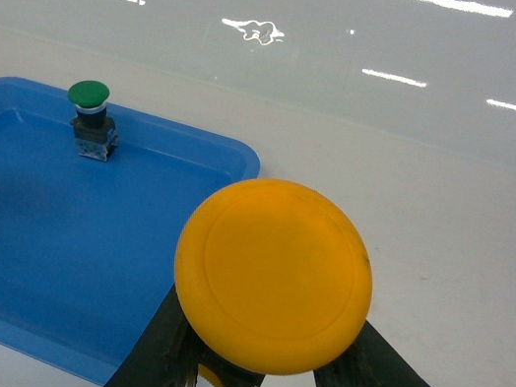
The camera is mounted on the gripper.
- camera depth of the yellow cap near (273, 275) (inches): 2.8
- required jaw opening for the yellow cap near (273, 275) (inches): 1.4
- distance from camera to the tray (inches): 13.2
